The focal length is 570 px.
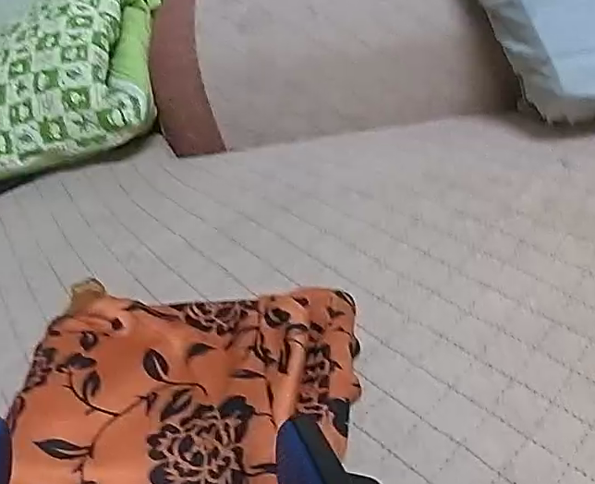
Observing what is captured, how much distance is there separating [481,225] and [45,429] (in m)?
0.40

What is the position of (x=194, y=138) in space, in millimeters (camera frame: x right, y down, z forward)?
(-151, -156, 853)

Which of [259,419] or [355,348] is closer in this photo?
[259,419]

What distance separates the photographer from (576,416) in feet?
1.06

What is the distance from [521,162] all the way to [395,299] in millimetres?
241

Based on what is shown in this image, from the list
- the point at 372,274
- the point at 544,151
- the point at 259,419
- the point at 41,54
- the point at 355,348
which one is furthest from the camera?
the point at 41,54

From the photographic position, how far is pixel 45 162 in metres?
0.81

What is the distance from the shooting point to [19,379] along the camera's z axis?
46.2cm

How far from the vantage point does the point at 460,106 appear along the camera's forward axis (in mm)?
776

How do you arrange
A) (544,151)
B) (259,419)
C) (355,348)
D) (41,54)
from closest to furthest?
(259,419)
(355,348)
(544,151)
(41,54)

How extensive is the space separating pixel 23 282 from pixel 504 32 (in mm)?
648

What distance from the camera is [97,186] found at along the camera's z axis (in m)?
0.78

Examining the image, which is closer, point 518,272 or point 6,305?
point 518,272

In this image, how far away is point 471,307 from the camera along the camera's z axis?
0.43 m

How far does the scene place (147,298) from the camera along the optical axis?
52.9 cm

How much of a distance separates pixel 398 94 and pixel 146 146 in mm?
394

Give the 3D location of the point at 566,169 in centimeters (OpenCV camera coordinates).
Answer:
(28.3, -7.4, 55.1)

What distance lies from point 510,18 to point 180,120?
1.626 feet

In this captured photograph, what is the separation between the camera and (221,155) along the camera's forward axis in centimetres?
78.6

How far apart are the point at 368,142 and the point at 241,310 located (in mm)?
367

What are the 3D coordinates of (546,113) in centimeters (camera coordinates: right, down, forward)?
(30.9, -15.2, 64.6)

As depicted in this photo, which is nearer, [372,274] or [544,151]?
[372,274]

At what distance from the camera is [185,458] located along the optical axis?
0.32 m
